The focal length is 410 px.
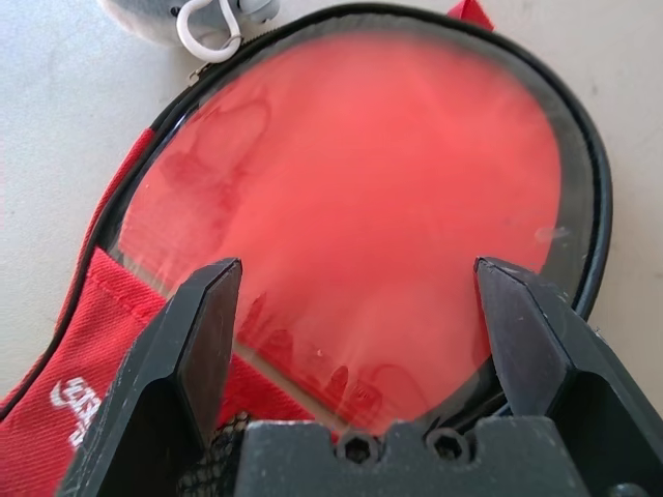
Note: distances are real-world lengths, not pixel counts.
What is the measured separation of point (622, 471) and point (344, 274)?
9.5 cm

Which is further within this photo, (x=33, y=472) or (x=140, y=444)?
(x=33, y=472)

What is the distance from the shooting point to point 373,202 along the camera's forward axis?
0.160 m

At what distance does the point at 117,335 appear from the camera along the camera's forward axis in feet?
0.454

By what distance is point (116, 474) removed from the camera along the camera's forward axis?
0.199 feet

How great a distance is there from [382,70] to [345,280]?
98 mm

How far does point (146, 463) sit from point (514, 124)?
6.67 inches

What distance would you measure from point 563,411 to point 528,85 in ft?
0.471

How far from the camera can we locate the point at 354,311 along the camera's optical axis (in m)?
0.142

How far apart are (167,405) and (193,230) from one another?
3.75 inches

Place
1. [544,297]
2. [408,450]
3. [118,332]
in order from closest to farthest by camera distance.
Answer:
[408,450] < [544,297] < [118,332]

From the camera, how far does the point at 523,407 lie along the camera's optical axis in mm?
90

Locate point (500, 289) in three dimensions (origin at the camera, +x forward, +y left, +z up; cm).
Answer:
(10.8, -4.7, -1.1)

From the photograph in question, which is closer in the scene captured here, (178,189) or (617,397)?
(617,397)

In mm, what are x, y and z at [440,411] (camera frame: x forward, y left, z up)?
(122, -35, -49)

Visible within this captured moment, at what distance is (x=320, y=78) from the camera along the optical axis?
0.599ft

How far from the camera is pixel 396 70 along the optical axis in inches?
7.08

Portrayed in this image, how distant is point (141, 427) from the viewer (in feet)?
0.225

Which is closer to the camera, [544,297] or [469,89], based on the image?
[544,297]

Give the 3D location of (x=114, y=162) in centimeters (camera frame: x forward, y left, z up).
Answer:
(18.5, 9.7, 4.0)

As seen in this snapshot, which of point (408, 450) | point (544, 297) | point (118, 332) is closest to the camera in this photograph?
point (408, 450)

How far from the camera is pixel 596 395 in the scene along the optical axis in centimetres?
7.4

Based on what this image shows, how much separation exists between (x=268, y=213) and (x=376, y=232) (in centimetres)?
4.3
